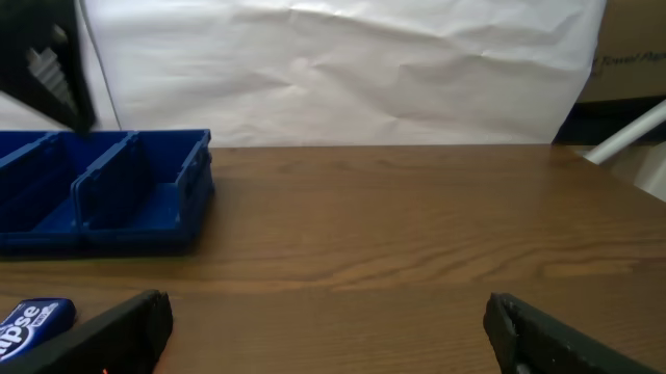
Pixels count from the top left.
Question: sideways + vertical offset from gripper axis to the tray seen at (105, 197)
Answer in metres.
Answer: 0.248 metres to the left / 0.106 metres down

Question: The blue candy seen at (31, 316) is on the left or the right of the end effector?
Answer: Left

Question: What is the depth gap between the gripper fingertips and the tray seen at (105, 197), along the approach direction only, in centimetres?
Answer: 23.9 centimetres

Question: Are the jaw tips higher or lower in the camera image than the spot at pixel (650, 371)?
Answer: Higher

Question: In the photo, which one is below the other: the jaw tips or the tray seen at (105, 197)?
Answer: The jaw tips

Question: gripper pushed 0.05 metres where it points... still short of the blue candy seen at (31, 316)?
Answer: Yep

